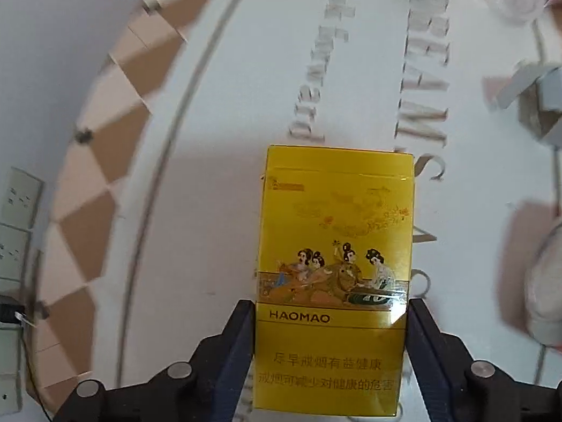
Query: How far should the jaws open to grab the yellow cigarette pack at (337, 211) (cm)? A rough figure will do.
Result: ~5 cm
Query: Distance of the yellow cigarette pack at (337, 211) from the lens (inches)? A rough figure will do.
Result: ~4 in
